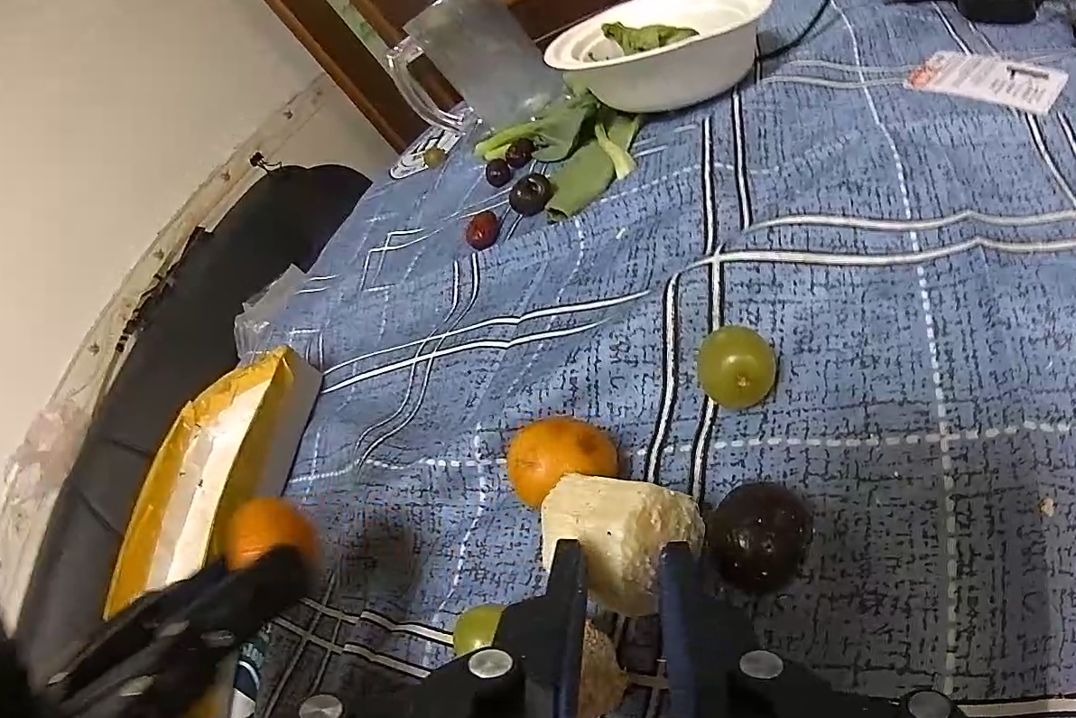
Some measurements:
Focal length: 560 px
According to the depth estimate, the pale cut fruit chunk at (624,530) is 11.9 cm from the camera.
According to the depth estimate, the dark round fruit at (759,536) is 12.1 cm from the camera.
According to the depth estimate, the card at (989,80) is 19.4 cm from the camera.
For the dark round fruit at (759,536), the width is 2.5 cm.
